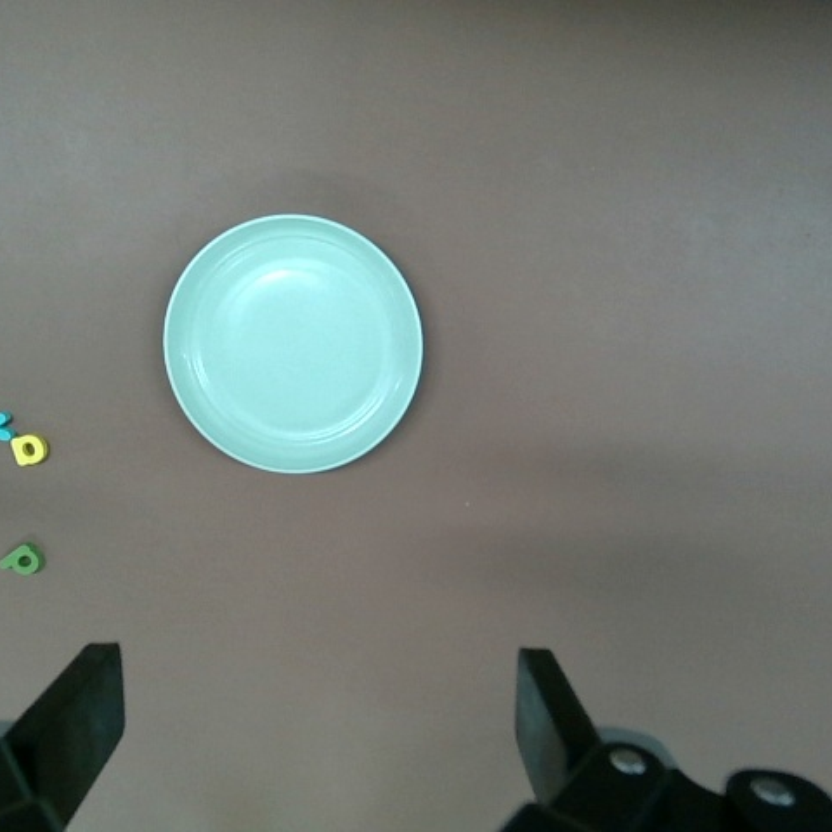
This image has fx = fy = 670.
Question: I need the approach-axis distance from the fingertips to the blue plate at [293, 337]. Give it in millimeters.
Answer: 383

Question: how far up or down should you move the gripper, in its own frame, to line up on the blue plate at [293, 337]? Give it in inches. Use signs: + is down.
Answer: -3.2

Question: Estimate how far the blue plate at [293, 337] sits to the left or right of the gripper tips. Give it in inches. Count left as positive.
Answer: 1.8

